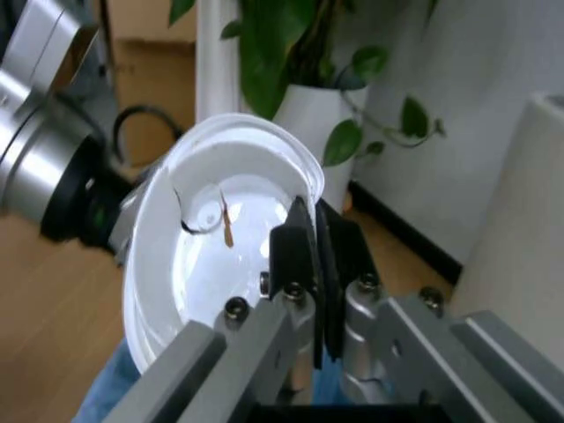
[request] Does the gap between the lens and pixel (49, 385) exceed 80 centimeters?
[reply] Nope
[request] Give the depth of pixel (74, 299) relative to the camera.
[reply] Approx. 71.8 centimeters
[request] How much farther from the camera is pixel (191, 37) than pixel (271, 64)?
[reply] Approx. 49.2 centimeters
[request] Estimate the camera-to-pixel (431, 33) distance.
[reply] Approx. 88.7 centimeters
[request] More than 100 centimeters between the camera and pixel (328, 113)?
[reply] Nope
